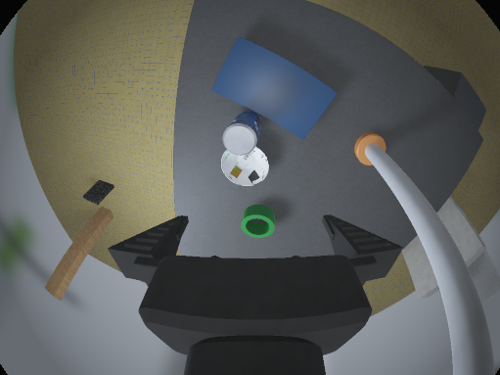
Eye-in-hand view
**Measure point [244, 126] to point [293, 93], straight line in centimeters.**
13.2 centimetres

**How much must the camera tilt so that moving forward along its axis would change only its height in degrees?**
36°

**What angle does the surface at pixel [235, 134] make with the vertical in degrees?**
90°

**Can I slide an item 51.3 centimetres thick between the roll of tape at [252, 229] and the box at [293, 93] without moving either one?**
no

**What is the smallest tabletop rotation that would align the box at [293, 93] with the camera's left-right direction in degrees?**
27°

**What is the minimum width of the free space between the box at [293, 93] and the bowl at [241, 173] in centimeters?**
7.6 centimetres

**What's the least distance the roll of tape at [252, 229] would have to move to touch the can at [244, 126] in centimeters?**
22.5 centimetres

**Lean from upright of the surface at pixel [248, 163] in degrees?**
89°

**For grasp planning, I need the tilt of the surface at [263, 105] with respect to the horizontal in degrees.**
0°

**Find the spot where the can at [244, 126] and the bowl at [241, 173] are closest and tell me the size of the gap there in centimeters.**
0.8 centimetres

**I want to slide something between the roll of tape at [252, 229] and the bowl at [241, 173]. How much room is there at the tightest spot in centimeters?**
9.5 centimetres

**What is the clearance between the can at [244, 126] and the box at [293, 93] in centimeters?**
1.1 centimetres

